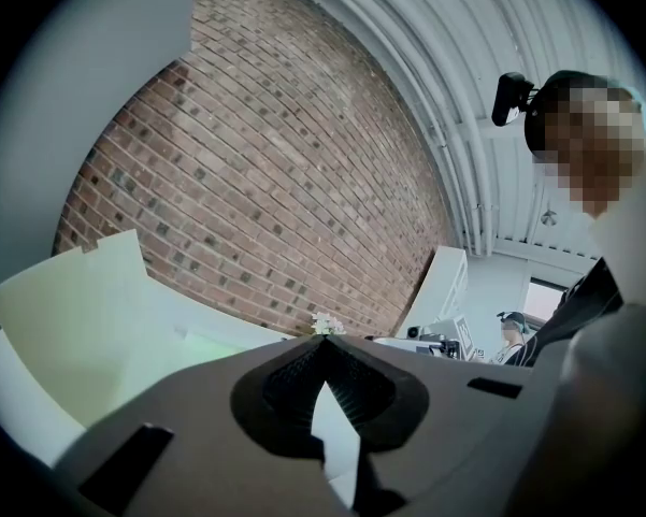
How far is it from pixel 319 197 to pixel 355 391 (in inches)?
29.24

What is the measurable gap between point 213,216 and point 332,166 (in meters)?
0.571

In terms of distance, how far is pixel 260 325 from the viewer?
27.79 inches

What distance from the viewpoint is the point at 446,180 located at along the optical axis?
53.71 inches

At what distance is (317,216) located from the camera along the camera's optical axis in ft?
2.425

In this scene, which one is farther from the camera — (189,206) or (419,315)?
(419,315)

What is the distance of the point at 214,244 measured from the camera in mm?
543

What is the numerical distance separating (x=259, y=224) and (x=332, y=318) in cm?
56.2

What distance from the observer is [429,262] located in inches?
58.44

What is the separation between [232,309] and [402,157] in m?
1.375

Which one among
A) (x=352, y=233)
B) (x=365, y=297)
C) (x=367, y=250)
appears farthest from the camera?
(x=365, y=297)

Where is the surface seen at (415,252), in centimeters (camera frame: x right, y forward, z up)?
(79.6, 127.6, 5.3)

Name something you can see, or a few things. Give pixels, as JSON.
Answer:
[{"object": "raised lid", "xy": [83, 313]}]

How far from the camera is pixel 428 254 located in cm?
143.2

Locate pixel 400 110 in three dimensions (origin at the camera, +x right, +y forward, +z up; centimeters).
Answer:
(57.2, 86.9, 110.9)

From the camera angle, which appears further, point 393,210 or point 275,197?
point 393,210

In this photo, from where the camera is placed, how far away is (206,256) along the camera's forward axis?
21.11 inches

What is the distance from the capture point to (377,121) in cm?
78.9
